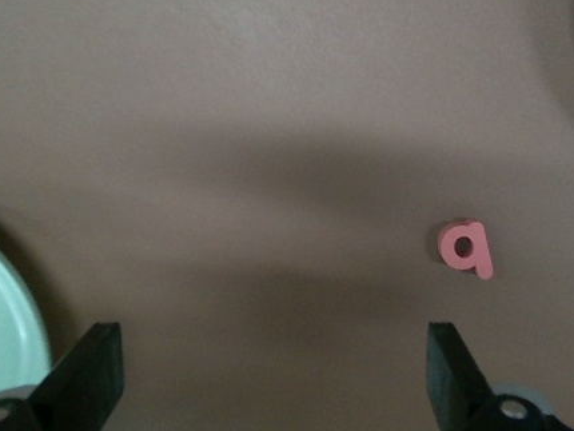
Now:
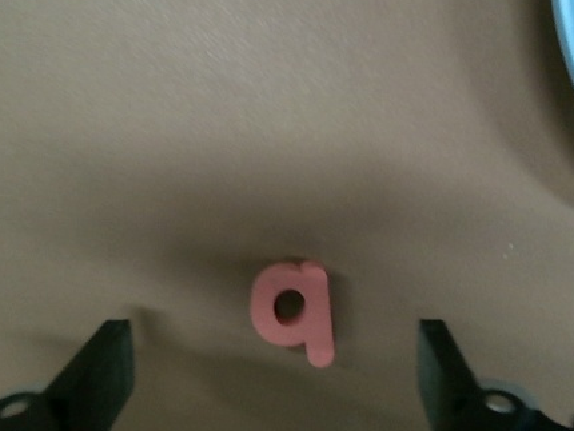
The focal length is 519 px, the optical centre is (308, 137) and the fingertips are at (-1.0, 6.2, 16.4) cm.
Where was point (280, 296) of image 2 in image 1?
[457, 241]
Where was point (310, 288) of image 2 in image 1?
[474, 235]
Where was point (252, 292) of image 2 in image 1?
[440, 240]
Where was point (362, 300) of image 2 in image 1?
[504, 238]
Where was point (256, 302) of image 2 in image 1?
[444, 246]
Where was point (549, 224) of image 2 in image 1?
out of view
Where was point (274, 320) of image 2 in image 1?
[455, 255]
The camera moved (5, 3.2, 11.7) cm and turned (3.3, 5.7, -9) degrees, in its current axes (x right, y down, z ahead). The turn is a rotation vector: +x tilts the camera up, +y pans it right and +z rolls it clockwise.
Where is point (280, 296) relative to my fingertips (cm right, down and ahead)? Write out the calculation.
Match in image 1: (457, 241)
Lens distortion: small
Without the rotation = (457, 241) rotated by (-3.3, -5.7, 9) degrees = (384, 288)
Parallax in x = 384 − 280 = 104 px
Pixels from centre = 384 − 308 = 76 px
Depth = (focal length × move right − pixels from centre × move ahead) / parallax = (519 × 5 − 76 × 11.7) / 104 = (2595 − 889.2) / 104 = 1705.8 / 104 = 16.4 cm
Right of the camera = (x − centre x) × depth / focal length = (280 − 308) × 16.4 / 519 = -0.9 cm
Down from the camera = (y − centre y) × depth / focal length = (296 − 137) × 16.4 / 519 = 5.0 cm
Offset = (right, down, depth) − fingertips = (-0.9, 5.0, 16.4) − (-1.0, 6.2, 16.4) = (0.1, -1.2, 0.0) cm
If I closed now, would that point be between the fingertips? maybe
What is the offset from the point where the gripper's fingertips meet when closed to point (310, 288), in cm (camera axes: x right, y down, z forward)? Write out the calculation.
Match in image 1: (474, 235)
Lens distortion: small
Without the rotation = (474, 235) rotated by (-3.3, -5.7, 9) degrees = (401, 284)
Parallax in x = 401 − 310 = 91 px
Pixels from centre = 401 − 308 = 93 px
Depth = (focal length × move right − pixels from centre × move ahead) / parallax = (519 × 5 − 93 × 11.7) / 91 = (2595 − 1088.1) / 91 = 1506.9 / 91 = 16.6 cm
Right of the camera = (x − centre x) × depth / focal length = (310 − 308) × 16.6 / 519 = 0.1 cm
Down from the camera = (y − centre y) × depth / focal length = (288 − 137) × 16.6 / 519 = 4.8 cm
Offset = (right, down, depth) − fingertips = (0.1, 4.8, 16.6) − (-1.0, 6.2, 16.4) = (1.1, -1.4, 0.2) cm
If I closed now, would that point be between the fingertips? maybe
